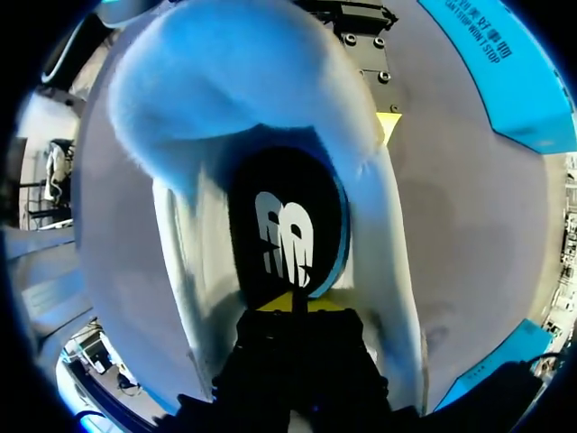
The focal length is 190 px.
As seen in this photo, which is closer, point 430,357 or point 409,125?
point 409,125

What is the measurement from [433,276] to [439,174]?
0.09 m

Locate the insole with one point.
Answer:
(288, 226)

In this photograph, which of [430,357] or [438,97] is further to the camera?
[430,357]

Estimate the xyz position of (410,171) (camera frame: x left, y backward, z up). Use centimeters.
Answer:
(-8.7, -12.9, 3.9)

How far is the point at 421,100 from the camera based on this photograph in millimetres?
121

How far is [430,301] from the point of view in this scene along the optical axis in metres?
0.14

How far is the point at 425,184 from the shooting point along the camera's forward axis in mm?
130

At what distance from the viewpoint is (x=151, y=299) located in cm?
14.2

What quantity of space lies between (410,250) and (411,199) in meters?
0.04

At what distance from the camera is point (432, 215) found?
13.2cm

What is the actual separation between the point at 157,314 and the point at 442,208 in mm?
300

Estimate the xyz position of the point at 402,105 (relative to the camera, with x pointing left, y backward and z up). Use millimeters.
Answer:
(-87, -123, 100)

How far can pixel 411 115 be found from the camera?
123 millimetres

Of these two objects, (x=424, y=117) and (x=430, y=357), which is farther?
(x=430, y=357)

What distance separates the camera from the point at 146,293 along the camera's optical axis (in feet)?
0.46

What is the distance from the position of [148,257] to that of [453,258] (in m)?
0.29

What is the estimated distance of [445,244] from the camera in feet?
0.44
